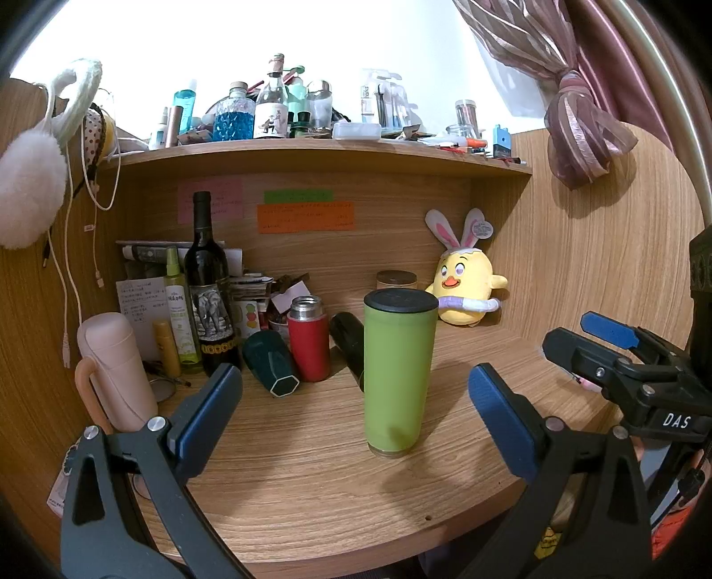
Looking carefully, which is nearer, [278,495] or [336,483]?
[278,495]

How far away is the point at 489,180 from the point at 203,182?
0.645 m

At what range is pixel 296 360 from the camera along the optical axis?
395 mm

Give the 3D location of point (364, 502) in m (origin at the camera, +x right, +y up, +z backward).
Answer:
(0.008, -0.202, -0.201)

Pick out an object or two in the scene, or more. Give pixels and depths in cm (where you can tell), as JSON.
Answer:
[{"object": "red flask", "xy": [308, 339], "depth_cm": 38.1}, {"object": "wooden desk", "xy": [312, 490], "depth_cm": 21.3}, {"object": "wine bottle", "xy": [208, 290], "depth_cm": 35.1}, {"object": "tall green cup", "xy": [397, 374], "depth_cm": 22.3}, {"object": "pink flask", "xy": [117, 365]}, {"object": "cluttered shelf", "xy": [312, 156], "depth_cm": 37.6}]

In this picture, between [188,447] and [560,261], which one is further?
[560,261]

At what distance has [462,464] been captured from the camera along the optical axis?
0.237 meters

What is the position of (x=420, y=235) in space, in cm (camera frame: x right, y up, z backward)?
(15.7, 13.1, -64.7)

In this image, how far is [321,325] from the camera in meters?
0.387

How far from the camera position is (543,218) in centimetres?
43.6

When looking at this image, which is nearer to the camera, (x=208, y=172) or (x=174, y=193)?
(x=208, y=172)

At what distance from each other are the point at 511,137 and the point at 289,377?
2.099 feet

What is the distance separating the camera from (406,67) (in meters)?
0.529

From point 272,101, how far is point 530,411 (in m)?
0.438

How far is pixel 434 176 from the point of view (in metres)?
0.612

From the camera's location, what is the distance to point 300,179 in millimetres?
531

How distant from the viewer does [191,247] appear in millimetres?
349

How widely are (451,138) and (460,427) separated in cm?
46.5
